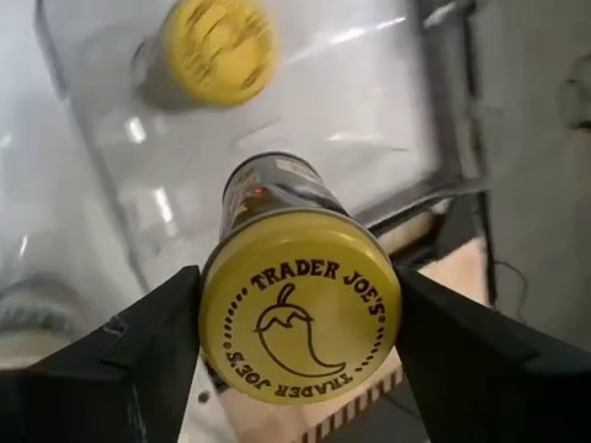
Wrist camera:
Can you tell how far the point at 182,38 is from the camera?
a. 157 millimetres b. 279 millimetres
a. 157 millimetres

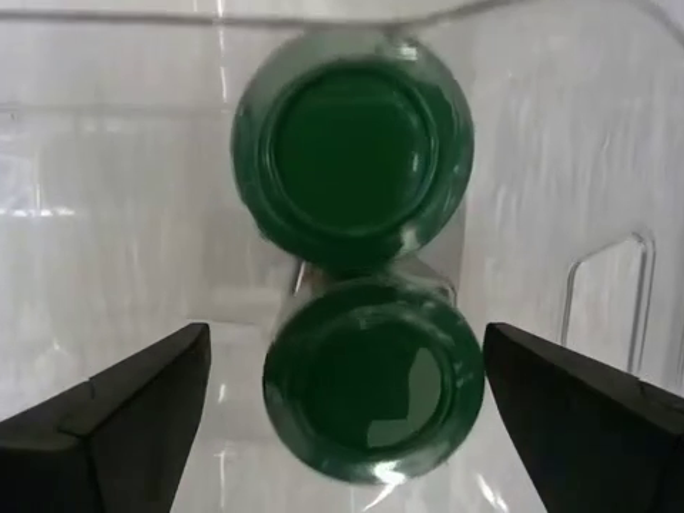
Can you tell how far the point at 81,227 is from the camera?
a. 47 millimetres b. 74 millimetres c. 186 millimetres d. 117 millimetres
c. 186 millimetres

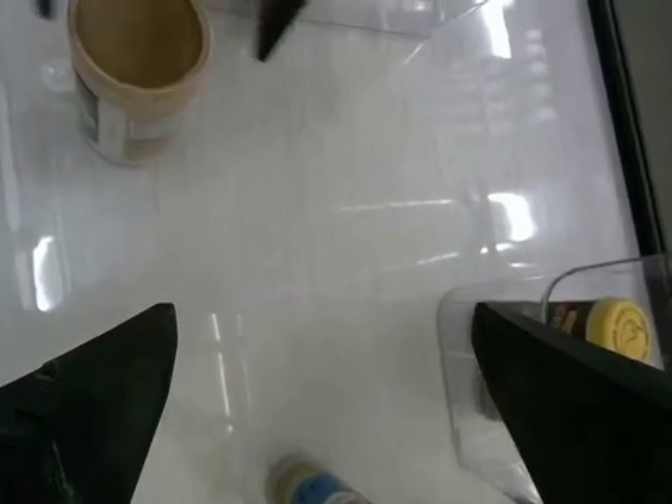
Can you tell how far the point at 578,312 is from the camera?
a. 69 millimetres b. 148 millimetres c. 32 millimetres d. 316 millimetres
d. 316 millimetres

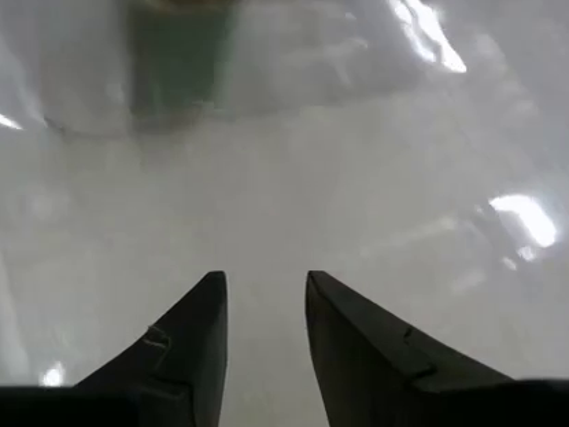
Can you tell how far the point at 521,374 is from the camera?
a. 230 millimetres b. 408 millimetres
a. 230 millimetres

